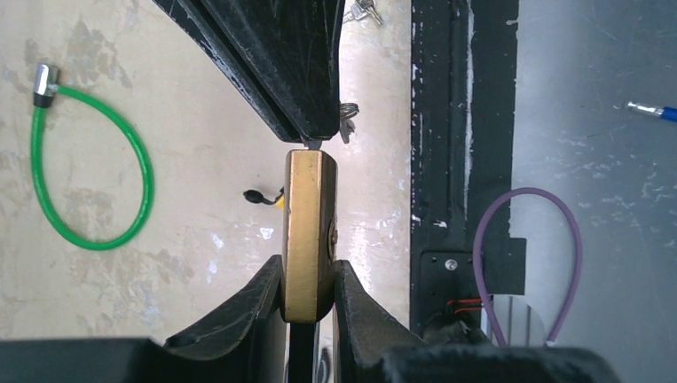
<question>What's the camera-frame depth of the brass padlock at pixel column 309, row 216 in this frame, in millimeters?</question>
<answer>It's roughly 97 millimeters from the lens.</answer>
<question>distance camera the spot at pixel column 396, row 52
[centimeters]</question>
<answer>It's 44.3 centimeters away.</answer>
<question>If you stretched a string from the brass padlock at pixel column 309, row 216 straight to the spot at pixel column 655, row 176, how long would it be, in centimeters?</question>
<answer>The distance is about 45.8 centimeters.</answer>
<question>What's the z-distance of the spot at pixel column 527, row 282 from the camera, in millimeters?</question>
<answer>It's about 432 millimeters away.</answer>
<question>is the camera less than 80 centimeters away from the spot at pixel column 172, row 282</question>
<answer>Yep</answer>
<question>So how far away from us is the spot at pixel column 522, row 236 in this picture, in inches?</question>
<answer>The spot at pixel column 522, row 236 sits about 16.9 inches away.</answer>
